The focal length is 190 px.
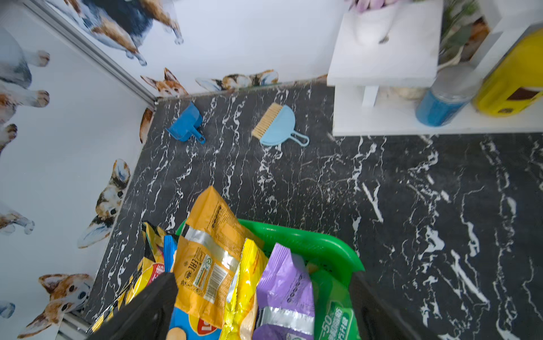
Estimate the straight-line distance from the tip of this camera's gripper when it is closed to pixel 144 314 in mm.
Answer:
51

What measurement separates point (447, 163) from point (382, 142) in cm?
11.6

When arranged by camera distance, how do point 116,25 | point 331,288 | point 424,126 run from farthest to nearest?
point 116,25 → point 424,126 → point 331,288

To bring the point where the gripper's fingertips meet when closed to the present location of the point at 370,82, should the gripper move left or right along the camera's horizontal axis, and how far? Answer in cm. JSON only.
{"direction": "right", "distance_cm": 17.6}

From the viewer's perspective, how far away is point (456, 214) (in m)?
0.341

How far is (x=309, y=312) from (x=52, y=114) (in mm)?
787

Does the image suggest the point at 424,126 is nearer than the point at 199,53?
Yes

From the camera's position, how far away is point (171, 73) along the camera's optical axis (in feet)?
2.151

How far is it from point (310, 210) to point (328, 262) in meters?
0.106

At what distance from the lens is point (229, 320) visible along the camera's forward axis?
248mm

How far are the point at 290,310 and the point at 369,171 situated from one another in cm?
31.7

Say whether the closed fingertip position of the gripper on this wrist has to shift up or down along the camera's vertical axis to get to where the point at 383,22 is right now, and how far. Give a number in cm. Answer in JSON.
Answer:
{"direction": "up", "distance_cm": 26.1}

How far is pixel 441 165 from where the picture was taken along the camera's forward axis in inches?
14.65

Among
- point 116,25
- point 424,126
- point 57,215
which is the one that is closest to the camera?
point 424,126

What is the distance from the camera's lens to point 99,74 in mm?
639

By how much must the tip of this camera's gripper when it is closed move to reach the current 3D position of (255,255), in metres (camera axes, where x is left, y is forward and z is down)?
(0.011, 0.171, 0.058)

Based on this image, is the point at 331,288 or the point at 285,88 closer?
the point at 331,288

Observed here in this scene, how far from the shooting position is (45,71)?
52.3 cm

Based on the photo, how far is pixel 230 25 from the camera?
0.469m

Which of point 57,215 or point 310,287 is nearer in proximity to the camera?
point 310,287

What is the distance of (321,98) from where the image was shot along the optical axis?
0.515 m

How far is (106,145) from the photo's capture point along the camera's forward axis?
666 mm

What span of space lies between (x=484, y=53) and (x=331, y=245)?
36.9cm

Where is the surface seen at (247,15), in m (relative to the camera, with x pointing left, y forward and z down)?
(0.036, 0.443, -0.340)

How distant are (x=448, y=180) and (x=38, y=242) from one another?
1.000 meters

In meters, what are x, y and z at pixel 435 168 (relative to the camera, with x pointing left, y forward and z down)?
(-0.340, 0.375, -0.007)

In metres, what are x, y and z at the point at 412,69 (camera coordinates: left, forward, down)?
(-0.225, 0.286, -0.144)
